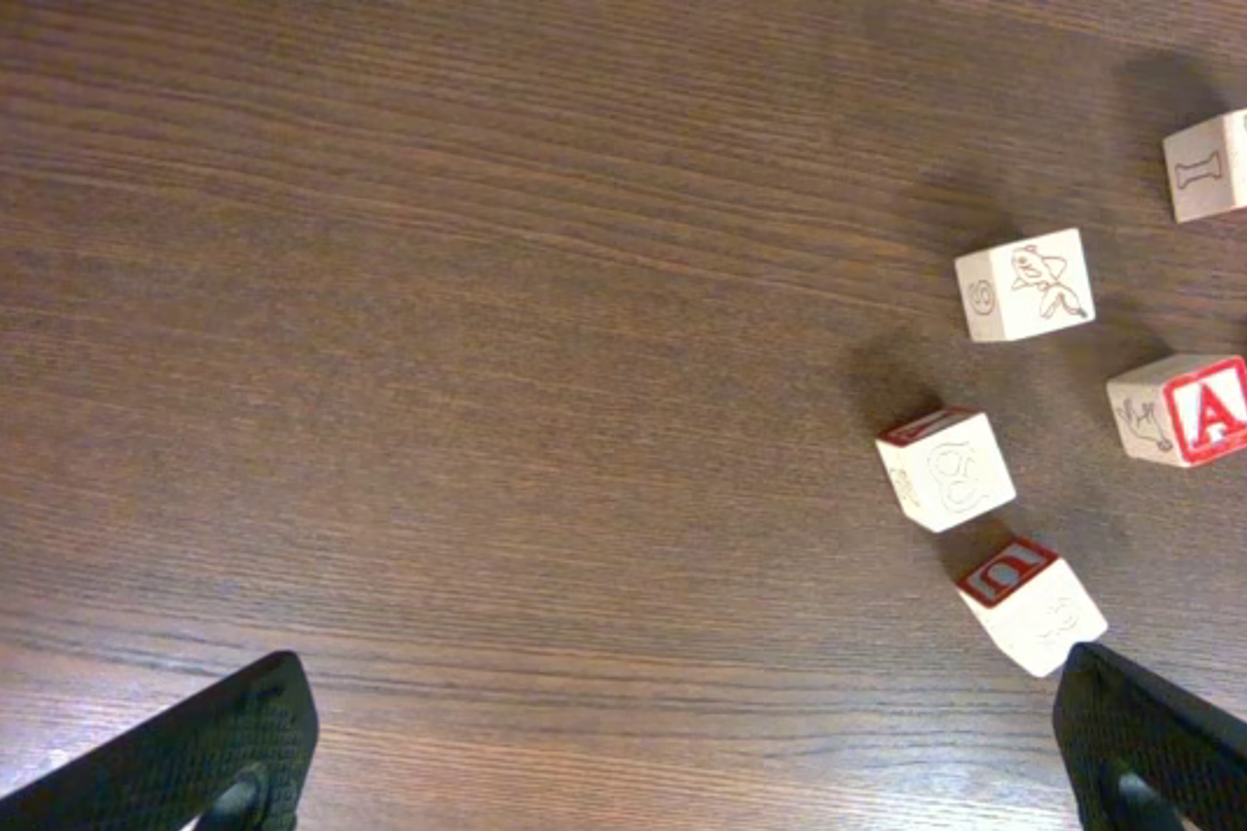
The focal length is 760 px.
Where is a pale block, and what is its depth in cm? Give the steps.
Pixel: (1023, 278)
Endpoints: (1014, 242), (1037, 335)
Apparent span = √((1037 − 1014)² + (335 − 242)²) = 96 px
Actual span ≈ 3.0 cm
Depth = focal length × actual span / apparent span = 760 × 3.0 / 96 = 23.8 cm
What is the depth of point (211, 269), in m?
0.254
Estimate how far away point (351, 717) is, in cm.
26.9
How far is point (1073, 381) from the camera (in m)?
0.275
